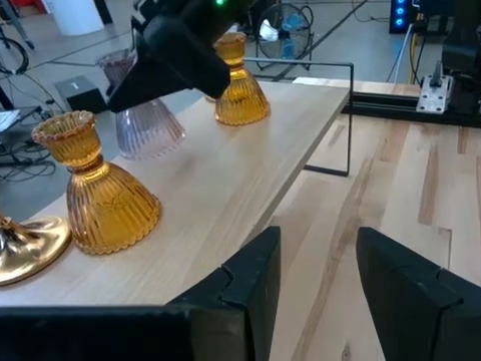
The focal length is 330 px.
Where is the brass candle stick holder at (28, 245) relative to my fingertips, in my own frame?
(A) 0.204 m to the right, then 0.068 m down, then 0.110 m forward
(B) 0.204 m to the left, then 0.068 m up, then 0.110 m forward
(C) 0.204 m to the left, then 0.068 m down, then 0.110 m forward
(D) 0.204 m to the right, then 0.068 m up, then 0.110 m forward
=> C
